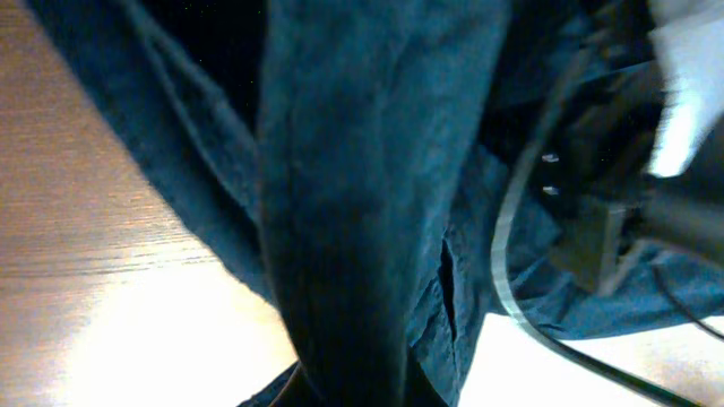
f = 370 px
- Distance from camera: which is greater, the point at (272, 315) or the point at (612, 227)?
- the point at (272, 315)
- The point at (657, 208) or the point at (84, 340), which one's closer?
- the point at (657, 208)
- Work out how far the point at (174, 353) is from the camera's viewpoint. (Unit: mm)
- ~298 millimeters
